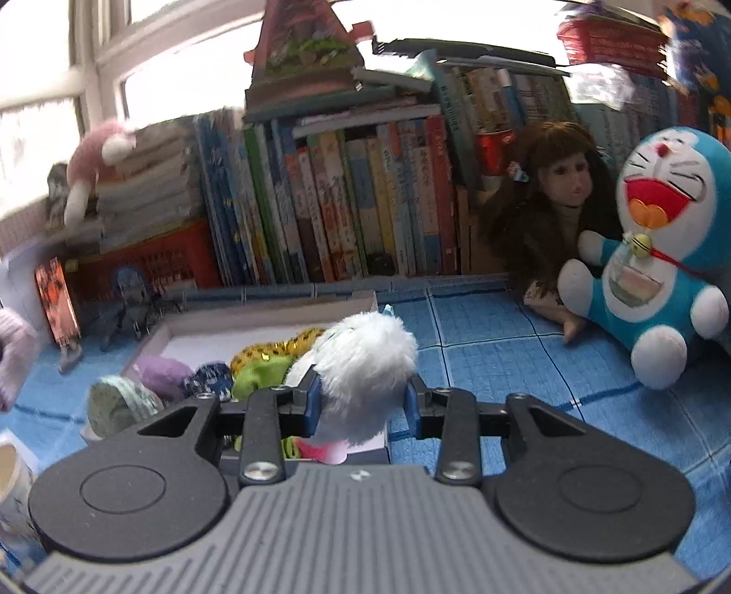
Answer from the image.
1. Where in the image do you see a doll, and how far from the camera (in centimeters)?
(553, 196), 34 centimetres
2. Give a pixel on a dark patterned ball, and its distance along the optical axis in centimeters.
(210, 384), 28 centimetres
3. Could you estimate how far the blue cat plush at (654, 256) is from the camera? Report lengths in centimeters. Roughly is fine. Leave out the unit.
23
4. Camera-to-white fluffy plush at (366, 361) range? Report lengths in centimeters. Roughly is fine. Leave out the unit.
12
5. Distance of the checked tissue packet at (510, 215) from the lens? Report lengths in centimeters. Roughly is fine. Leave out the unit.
No checked tissue packet visible.
